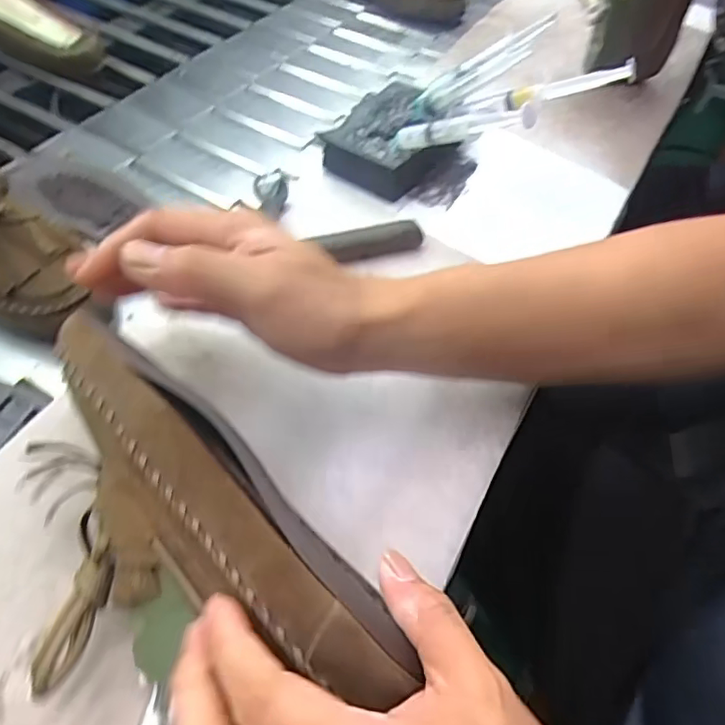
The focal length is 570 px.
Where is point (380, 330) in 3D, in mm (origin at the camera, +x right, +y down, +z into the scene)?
(9, -16, 280)

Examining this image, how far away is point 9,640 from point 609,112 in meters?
0.668

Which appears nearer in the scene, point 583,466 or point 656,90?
point 583,466

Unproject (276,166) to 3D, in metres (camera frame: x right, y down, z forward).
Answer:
(-0.090, -0.206, 0.593)

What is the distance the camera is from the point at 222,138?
614 mm

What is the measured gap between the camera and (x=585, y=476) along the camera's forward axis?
1.617 ft

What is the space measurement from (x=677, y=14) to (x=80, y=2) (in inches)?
30.26

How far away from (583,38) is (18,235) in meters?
0.705

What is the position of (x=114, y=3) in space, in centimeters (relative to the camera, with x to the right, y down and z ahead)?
(-35.3, -51.1, 80.2)

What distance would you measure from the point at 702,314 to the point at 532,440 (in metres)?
0.223

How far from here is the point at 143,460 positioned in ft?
0.781

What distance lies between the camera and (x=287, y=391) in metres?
0.356

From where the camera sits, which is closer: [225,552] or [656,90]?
[225,552]

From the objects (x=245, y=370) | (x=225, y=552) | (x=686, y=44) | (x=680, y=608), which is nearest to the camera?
(x=225, y=552)

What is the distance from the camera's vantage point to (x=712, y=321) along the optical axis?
300mm

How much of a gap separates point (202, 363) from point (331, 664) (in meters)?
0.210

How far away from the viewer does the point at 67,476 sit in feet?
0.886

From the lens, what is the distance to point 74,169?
1.801ft

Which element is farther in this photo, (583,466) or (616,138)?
(616,138)

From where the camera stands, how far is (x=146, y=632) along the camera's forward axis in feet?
0.794

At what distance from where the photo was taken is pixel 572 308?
0.995ft

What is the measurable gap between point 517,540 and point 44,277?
431 mm

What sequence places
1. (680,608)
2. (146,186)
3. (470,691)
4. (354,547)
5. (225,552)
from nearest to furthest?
(470,691) < (225,552) < (354,547) < (680,608) < (146,186)
